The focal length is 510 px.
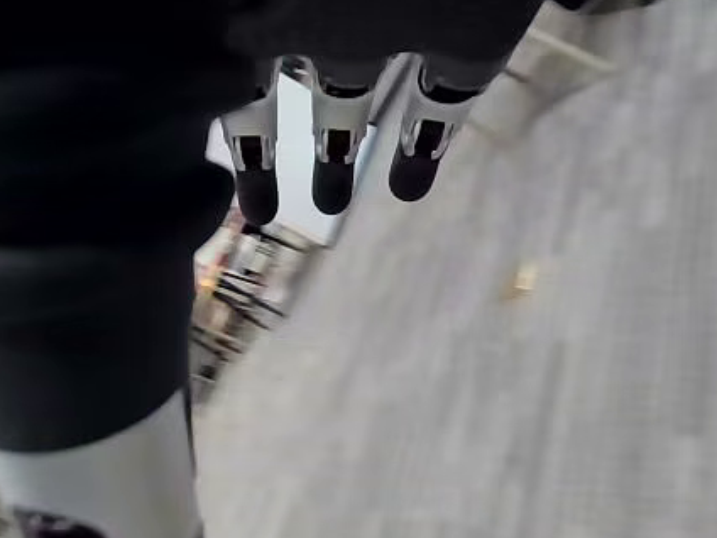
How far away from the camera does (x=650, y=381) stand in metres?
0.910

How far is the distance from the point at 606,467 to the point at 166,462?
0.997 m

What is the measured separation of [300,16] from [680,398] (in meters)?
0.960

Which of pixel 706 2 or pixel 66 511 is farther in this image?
pixel 706 2

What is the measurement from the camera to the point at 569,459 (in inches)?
39.27

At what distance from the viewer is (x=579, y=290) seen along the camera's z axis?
3.851 feet

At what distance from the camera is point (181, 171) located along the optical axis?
0.197 feet

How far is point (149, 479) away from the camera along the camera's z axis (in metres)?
0.076

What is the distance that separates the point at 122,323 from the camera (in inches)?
2.43

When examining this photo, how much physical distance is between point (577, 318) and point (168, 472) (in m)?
1.175

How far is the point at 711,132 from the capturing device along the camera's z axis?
101.4cm

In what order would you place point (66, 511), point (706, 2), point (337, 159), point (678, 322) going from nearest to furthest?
point (66, 511), point (337, 159), point (678, 322), point (706, 2)

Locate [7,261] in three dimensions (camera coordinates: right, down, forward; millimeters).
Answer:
(-38, -1, 52)

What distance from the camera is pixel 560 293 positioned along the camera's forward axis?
123.0 cm

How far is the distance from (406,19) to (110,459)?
0.244ft

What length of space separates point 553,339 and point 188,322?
1.205 meters

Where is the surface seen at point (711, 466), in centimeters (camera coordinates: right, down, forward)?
(49.4, 27.8, 76.0)

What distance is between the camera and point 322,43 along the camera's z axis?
73mm

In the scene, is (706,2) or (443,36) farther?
(706,2)

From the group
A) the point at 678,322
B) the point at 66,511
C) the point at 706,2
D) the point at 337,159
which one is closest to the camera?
the point at 66,511

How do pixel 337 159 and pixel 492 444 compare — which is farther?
pixel 492 444

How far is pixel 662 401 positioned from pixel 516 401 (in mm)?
373

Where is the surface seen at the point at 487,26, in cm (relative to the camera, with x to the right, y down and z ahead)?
(1.9, -3.6, 7.7)
